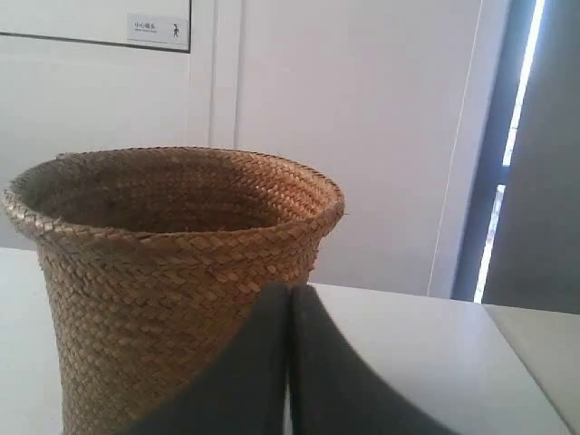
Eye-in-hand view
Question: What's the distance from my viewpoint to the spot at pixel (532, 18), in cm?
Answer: About 81 cm.

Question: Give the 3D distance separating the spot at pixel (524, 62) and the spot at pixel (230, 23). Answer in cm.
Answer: About 55 cm.

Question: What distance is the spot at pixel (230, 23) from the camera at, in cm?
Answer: About 87 cm.

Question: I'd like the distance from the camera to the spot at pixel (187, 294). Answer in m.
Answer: About 0.27 m.

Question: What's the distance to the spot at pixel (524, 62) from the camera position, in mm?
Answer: About 832 mm.

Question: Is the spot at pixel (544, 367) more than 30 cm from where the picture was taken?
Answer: Yes.

